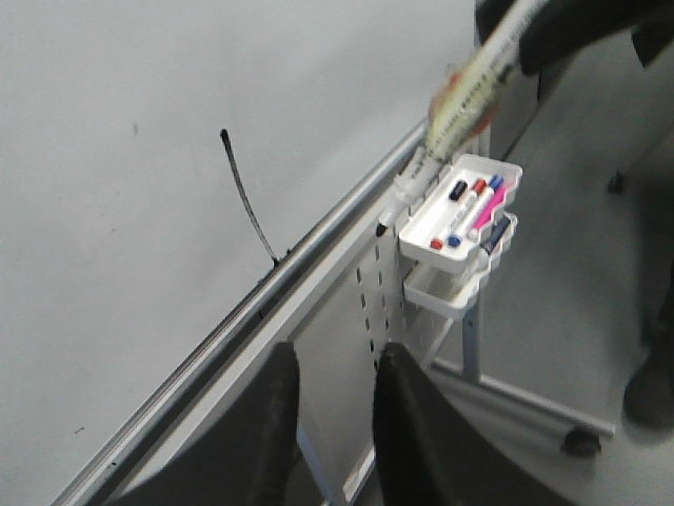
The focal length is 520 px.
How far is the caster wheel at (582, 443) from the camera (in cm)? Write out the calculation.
Real span ≈ 5.8 cm
Edges: (578, 457), (586, 432)
Span in pixels = √((586 − 578)² + (457 − 432)²) = 26 px
Distance from the camera = focal length × real span ÷ span in pixels = 520 × 5.8 ÷ 26 = 116.0 cm
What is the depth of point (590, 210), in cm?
171.6
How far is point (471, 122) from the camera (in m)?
0.206
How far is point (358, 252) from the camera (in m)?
0.549
